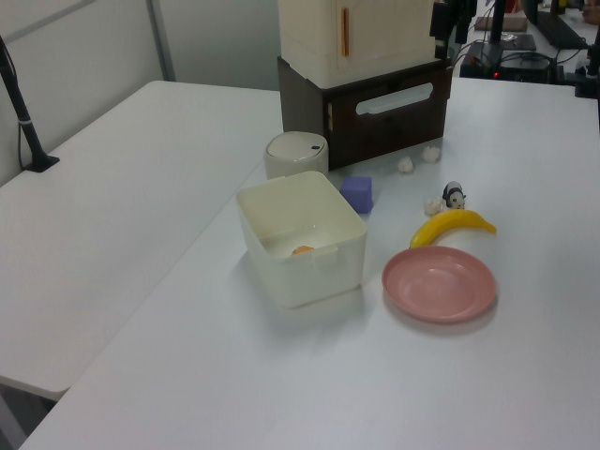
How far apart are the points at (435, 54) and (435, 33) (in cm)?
4.7
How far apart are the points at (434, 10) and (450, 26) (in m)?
0.046
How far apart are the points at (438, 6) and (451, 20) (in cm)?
5.6
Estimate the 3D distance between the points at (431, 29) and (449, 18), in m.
0.048
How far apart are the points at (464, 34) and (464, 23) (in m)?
0.019
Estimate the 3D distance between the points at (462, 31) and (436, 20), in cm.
12.6
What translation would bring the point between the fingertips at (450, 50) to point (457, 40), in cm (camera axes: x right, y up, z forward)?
2.2, 2.7, 2.7
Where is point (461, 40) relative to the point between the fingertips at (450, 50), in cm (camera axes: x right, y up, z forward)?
2.8, 2.5, 2.3
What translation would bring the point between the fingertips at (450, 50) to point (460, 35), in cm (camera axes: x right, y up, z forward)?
2.5, 3.4, 1.9
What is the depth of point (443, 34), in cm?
99.5
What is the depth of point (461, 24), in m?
1.084
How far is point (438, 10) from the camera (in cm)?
98.1
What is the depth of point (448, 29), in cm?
100.8
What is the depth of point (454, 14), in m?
1.009
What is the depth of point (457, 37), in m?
1.102
